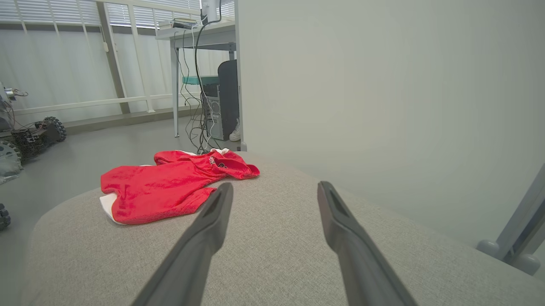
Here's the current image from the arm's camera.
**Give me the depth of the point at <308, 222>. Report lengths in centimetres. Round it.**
32

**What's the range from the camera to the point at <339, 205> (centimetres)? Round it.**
9

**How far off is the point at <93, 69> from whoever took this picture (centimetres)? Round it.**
183

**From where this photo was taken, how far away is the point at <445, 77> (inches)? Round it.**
18

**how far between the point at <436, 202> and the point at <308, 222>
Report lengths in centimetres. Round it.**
42

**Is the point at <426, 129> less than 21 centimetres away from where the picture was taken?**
No.

